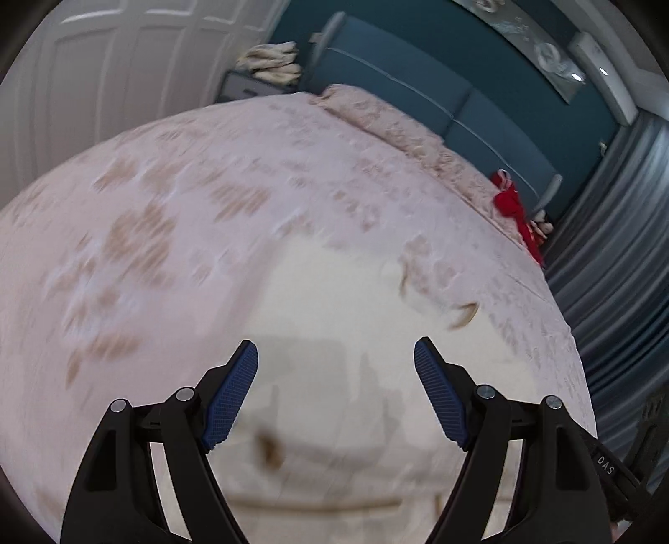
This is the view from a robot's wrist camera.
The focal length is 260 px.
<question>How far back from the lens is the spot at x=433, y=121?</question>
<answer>128.8 centimeters</answer>
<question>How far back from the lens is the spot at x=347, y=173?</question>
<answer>60.1 centimeters</answer>
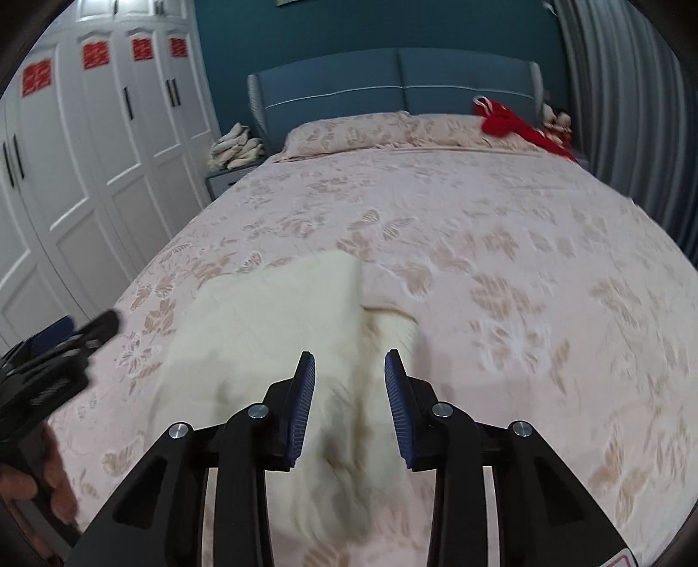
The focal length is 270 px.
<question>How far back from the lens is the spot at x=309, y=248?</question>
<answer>54.4 centimeters</answer>
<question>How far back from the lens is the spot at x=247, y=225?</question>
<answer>69.1 centimeters</answer>
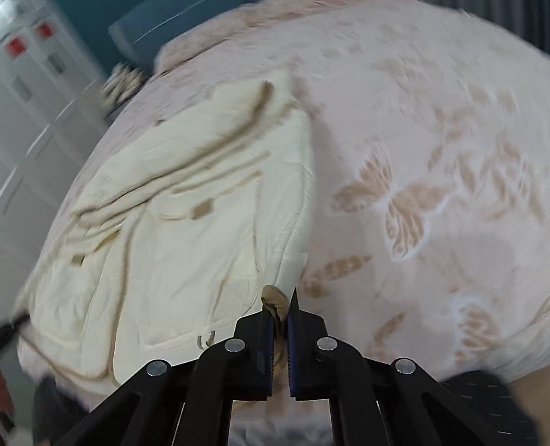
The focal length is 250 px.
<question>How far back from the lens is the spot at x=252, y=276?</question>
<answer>19.1 centimeters</answer>
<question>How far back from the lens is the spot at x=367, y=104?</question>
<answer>31.7 centimeters</answer>
